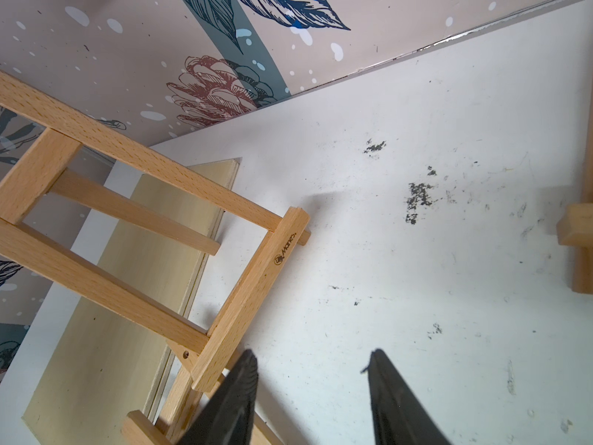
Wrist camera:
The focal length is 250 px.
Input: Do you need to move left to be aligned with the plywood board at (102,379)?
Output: Yes.
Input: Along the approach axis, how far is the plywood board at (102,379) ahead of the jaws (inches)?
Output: The plywood board at (102,379): 6.3 inches.
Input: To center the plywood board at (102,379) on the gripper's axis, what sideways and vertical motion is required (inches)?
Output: You'd move 11.9 inches left and 10.3 inches down.
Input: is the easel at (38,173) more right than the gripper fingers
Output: No.
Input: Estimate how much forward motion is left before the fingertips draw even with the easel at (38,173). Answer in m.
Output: 0.113 meters forward.
